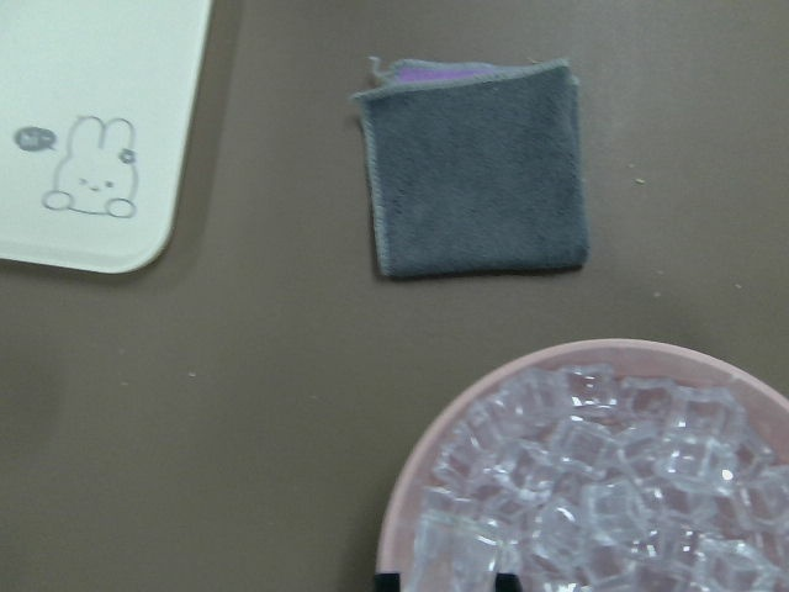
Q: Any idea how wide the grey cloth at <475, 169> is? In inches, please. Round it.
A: 5 inches
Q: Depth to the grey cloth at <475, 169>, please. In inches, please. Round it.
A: 13 inches
